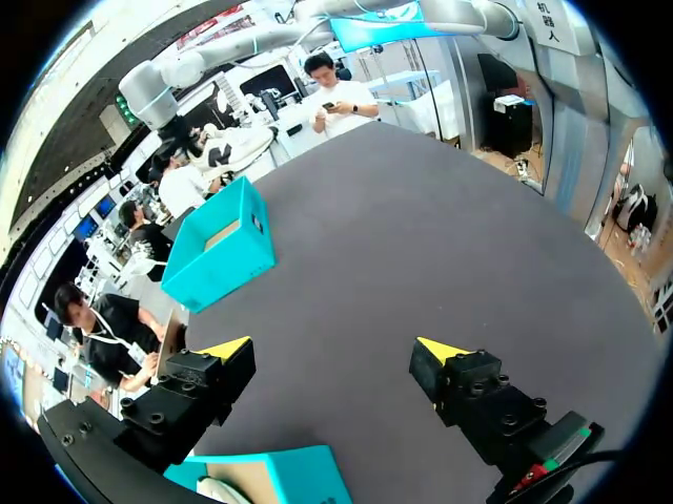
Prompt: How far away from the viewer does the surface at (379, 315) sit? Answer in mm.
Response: 354 millimetres

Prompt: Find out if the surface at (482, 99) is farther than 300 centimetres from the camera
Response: Nope

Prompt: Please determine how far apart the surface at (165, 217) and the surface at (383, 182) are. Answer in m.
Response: 2.183 metres

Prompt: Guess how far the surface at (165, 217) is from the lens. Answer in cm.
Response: 174.9 centimetres

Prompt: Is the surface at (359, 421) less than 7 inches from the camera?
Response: Nope

